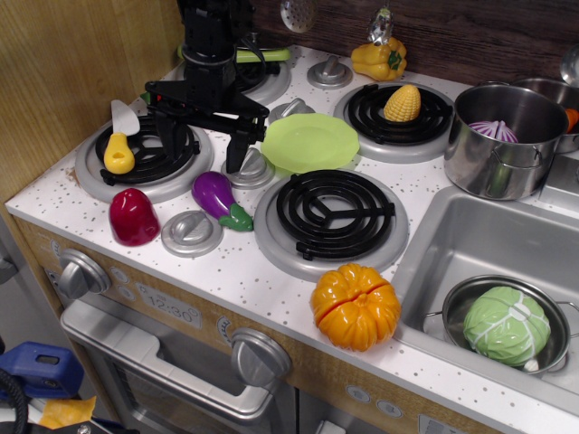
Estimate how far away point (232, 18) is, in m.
0.380
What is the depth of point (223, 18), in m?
0.385
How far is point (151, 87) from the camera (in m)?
0.447
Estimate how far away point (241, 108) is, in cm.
44.6
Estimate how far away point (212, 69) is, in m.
0.406
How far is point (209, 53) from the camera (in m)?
0.403
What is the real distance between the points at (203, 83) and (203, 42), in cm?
3.5
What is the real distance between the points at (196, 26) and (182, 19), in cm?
1.9
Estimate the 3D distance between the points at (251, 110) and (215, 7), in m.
0.086
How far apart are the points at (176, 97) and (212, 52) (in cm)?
5.9
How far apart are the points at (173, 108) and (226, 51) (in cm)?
7.7
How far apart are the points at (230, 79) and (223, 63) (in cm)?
4.6
